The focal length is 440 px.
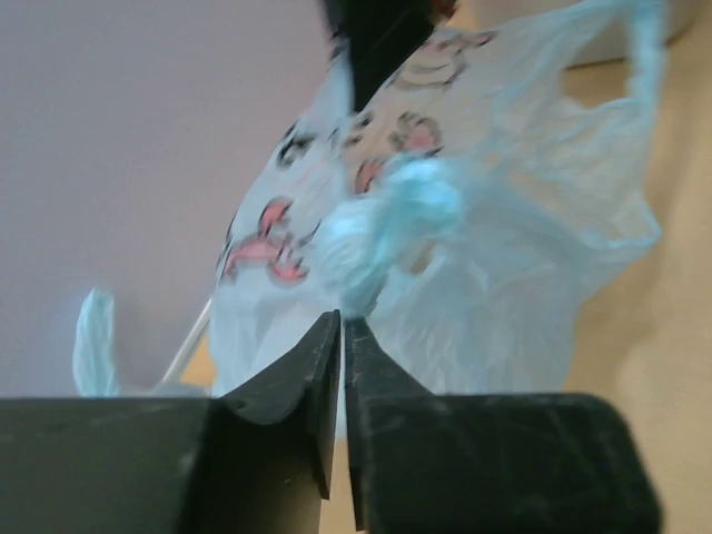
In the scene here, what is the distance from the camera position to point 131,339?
606 mm

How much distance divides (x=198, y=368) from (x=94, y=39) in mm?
433

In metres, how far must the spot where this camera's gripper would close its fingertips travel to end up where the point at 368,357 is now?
0.048

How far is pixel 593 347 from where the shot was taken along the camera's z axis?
1.205ft

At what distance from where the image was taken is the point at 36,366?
52.4 cm

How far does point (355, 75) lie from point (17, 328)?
19.32 inches

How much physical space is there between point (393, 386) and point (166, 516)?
0.193 ft

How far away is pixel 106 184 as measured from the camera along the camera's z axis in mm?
541

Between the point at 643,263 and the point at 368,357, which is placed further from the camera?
the point at 643,263

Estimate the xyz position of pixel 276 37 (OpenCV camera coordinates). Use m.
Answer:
(-0.130, -0.371, 0.679)

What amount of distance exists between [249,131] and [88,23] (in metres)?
0.240

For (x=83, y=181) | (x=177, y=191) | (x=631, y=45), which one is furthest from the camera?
(x=177, y=191)

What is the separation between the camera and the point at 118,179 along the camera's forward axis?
0.552 m

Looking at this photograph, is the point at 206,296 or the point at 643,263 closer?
the point at 643,263

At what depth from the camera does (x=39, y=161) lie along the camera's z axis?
48.6cm

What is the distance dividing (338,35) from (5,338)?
0.507 meters

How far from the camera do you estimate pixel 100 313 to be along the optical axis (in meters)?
0.552

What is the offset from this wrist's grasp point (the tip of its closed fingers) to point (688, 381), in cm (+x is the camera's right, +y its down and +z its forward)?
(25.2, 6.4, 17.3)

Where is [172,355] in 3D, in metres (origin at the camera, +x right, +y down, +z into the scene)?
(-0.283, 0.125, 0.658)

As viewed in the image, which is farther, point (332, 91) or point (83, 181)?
point (83, 181)

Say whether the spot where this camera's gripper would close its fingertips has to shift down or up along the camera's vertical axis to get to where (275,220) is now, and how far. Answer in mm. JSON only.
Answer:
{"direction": "up", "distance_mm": 53}

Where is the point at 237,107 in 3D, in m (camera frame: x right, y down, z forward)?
(-0.184, -0.251, 0.654)

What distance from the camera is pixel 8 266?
484 millimetres

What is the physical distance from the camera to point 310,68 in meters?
0.740

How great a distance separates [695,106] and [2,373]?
0.798m

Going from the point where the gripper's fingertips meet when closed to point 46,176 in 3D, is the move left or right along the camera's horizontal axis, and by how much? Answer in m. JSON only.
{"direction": "left", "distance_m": 0.353}

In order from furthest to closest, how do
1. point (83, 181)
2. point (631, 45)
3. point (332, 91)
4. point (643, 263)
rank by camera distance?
1. point (83, 181)
2. point (631, 45)
3. point (643, 263)
4. point (332, 91)
